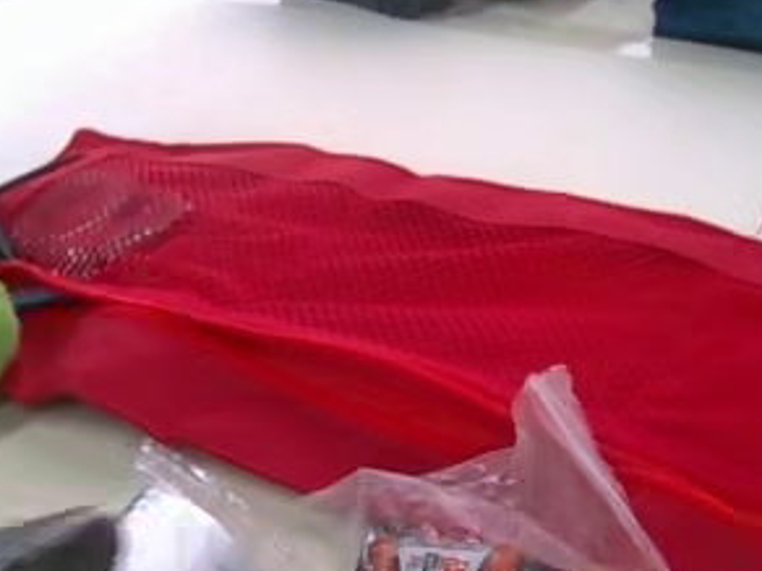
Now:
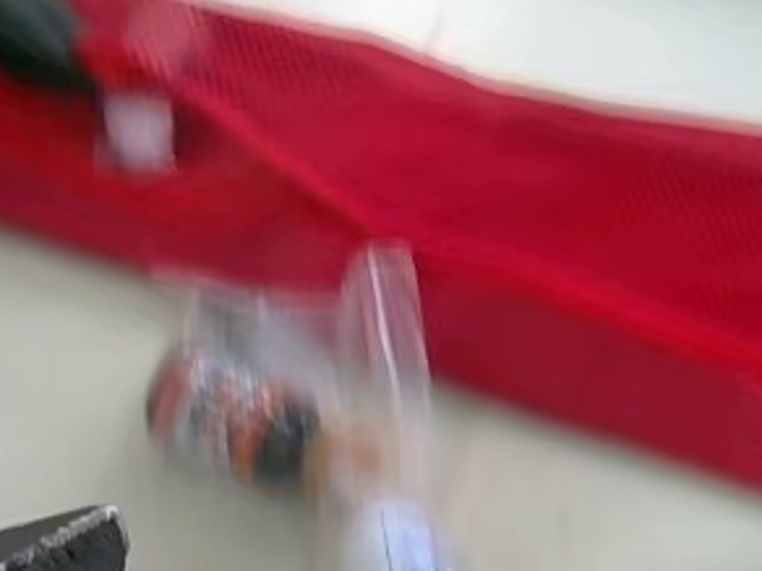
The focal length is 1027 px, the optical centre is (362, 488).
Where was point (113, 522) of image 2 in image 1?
on the gripper
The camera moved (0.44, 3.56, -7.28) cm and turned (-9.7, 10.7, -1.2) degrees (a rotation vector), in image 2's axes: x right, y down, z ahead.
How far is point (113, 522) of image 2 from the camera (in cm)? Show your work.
In image 1: it moves with the camera, so can't triangulate
Depth by eye ~ 10.1 cm
